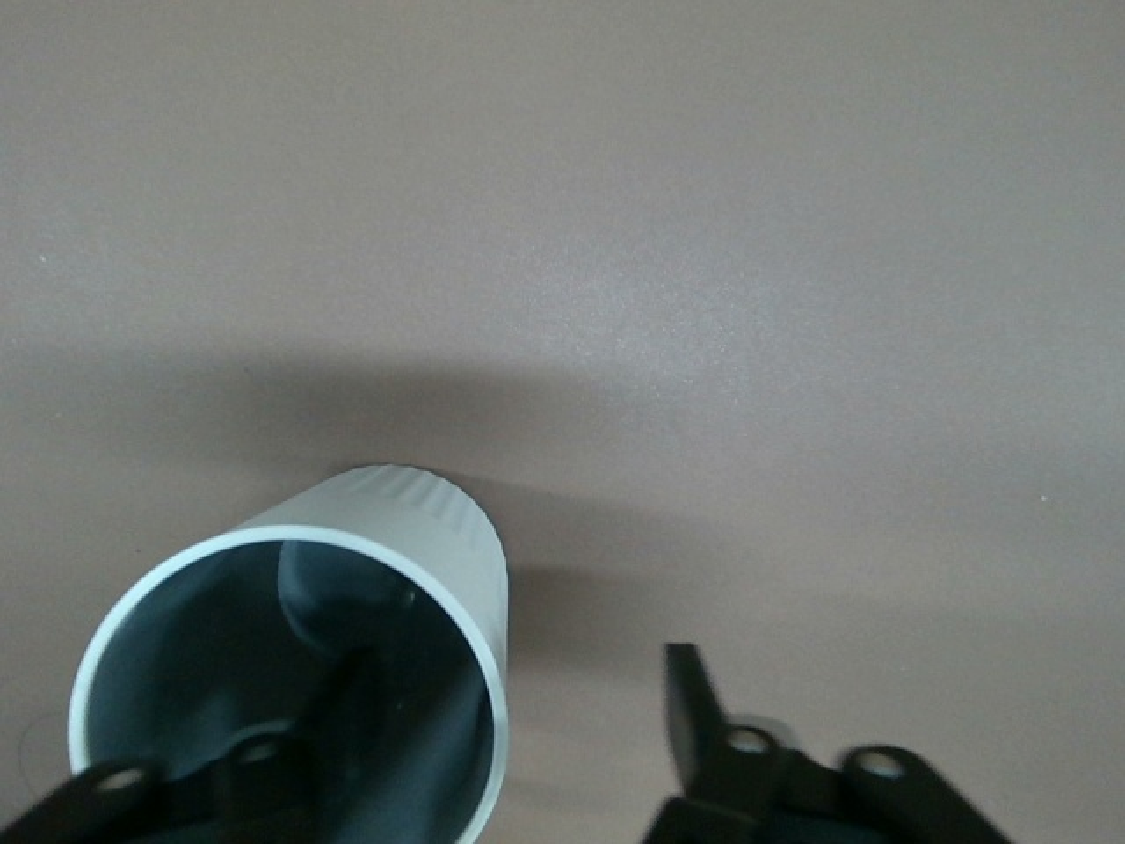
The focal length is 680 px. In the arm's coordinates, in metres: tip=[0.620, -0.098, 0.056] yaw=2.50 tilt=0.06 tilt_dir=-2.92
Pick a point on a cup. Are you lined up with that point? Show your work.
Cup: pixel (396, 528)
Spot straight below the gripper: (522, 672)
Offset right in the image ≈ -0.028 m
Offset up in the image ≈ 0.038 m
Image right, in the arm's axes = (cos(yaw), sin(yaw)) = (cos(2.50), sin(2.50)) = (-0.801, 0.598)
Image up, in the arm's axes = (-sin(yaw), cos(yaw)) = (-0.598, -0.801)
Move = offset right · image right + offset up · image up = -0.028 · (-0.801, 0.598) + 0.038 · (-0.598, -0.801) = (0.000, -0.047) m
New position = tip + move = (0.620, -0.098) + (0.000, -0.047) = (0.620, -0.145) m
Distance to move = √(0.000² + (-0.047)²) = 0.047 m
Lined up (within 0.02 m)? 0.047 ≥ 0.02, so no
